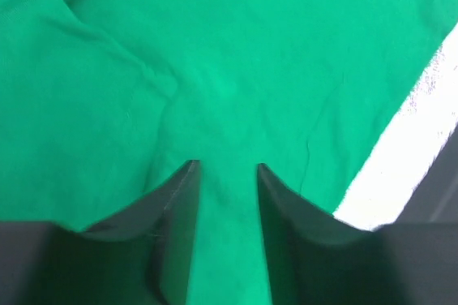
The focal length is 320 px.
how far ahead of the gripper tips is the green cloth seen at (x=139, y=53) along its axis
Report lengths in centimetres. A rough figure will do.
7

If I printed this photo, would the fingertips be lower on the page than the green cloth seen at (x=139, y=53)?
Yes.

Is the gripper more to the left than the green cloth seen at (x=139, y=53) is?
No.

